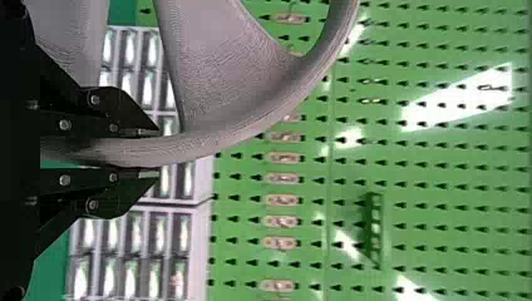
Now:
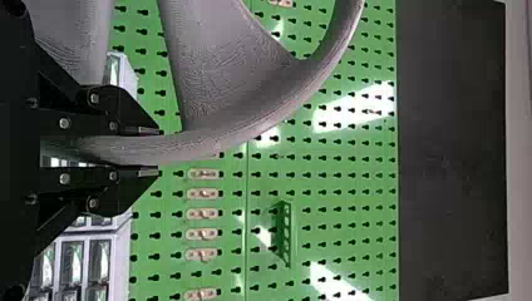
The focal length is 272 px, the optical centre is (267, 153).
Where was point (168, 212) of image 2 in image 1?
[247, 196]
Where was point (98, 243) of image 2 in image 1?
[180, 217]
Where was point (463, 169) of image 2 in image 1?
out of view
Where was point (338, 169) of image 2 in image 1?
[443, 159]
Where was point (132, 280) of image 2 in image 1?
[211, 261]
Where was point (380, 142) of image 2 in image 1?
[503, 126]
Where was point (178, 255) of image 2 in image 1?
[256, 241]
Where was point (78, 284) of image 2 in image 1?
[161, 254]
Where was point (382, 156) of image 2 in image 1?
[505, 144]
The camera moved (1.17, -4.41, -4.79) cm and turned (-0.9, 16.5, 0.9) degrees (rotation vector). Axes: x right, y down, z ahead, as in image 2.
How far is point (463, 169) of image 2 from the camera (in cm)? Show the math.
Match in image 1: out of view, so can't triangulate
Estimated depth ≈ 105.5 cm
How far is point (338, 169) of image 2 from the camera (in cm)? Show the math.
Match in image 1: (443, 159)
Lens distortion: small
With the camera's turn undone = (443, 159) rotated by (0.9, -16.5, -0.9) degrees = (347, 152)
Shift in y = 152 - 169 = -17 px
Pixels from centre = 152 - 153 = -1 px
Depth = (focal length × move down - pixels from centre × move ahead) / shift = (272 × (-4.41) - (-1) × (-4.79)) / (-17) = (-1199.52 - 4.79) / (-17) = -1204.31 / (-17) = 70.8 cm
